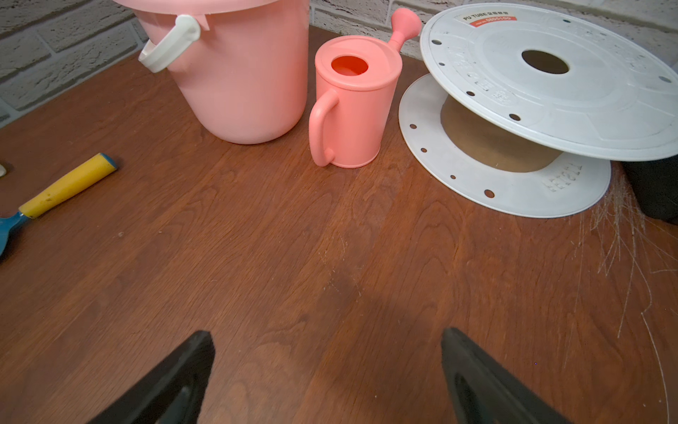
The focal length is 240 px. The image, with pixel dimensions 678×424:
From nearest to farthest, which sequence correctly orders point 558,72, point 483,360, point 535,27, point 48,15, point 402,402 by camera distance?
point 483,360 → point 402,402 → point 558,72 → point 535,27 → point 48,15

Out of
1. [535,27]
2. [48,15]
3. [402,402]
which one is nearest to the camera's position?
[402,402]

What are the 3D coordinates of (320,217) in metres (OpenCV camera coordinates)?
(-0.010, 0.010, 0.293)

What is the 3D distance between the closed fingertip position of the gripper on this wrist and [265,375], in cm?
16.0

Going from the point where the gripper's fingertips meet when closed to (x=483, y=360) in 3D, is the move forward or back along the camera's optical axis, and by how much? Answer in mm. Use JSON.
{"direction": "back", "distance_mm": 22}

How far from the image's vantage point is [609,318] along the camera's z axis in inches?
9.42

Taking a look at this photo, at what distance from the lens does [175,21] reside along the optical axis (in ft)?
0.639

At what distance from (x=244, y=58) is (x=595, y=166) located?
0.477 m

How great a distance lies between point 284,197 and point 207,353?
0.225 metres

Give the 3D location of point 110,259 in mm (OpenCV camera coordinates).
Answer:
(-245, 53, 267)

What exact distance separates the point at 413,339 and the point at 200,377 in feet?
0.654

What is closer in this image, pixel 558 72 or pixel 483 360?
pixel 483 360

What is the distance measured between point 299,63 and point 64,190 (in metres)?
0.325

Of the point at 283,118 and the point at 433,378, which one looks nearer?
the point at 433,378

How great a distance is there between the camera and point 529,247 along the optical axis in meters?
0.277

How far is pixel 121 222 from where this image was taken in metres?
0.289

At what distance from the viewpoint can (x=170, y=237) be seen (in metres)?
0.280

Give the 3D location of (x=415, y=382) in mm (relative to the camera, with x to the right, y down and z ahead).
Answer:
(78, 144, 211)

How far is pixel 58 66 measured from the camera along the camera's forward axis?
457mm

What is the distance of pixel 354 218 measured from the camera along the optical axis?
0.961 feet

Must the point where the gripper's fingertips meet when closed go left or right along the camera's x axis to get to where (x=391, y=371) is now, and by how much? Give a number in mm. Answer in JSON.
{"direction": "right", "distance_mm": 57}

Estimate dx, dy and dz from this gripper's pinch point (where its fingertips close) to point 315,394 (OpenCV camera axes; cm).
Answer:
(-1.2, 10.1, 11.3)

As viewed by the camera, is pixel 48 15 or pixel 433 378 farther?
pixel 48 15

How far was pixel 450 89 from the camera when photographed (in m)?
0.256

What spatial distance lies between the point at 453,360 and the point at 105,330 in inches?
12.06

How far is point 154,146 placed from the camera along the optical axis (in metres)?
0.351

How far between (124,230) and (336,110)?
283 mm
